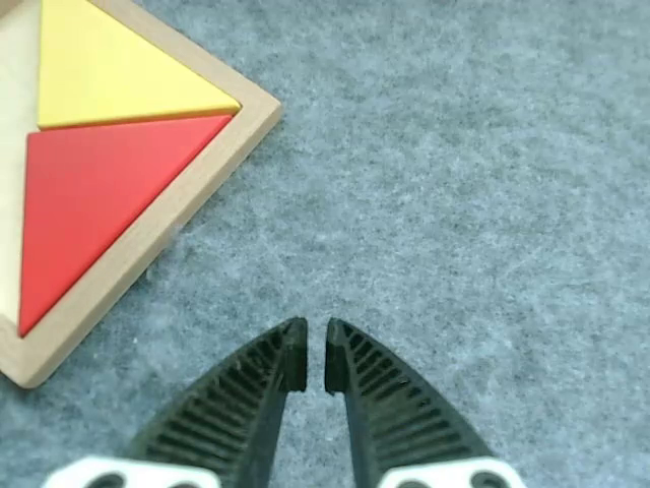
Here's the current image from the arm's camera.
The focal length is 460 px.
<question>How far is the yellow triangle @ <111, 71> away from the square wooden tray @ <255, 108>?</question>
<answer>Somewhere around 5.2cm.</answer>
<question>Which is further into the scene, the red triangle @ <102, 193> or pixel <365, 376>?</question>
<answer>I'd go with the red triangle @ <102, 193>.</answer>
<question>Depth of the yellow triangle @ <111, 71> from the viewer?</question>
<answer>Depth: 16.2cm.</answer>
<question>From this vantage point, how far off is the square wooden tray @ <255, 108>?</question>
<answer>About 16.3cm.</answer>
<question>Tell me how far into the scene pixel <304, 136> sits, measured from the camera.</question>
<answer>Maybe 17.0cm.</answer>
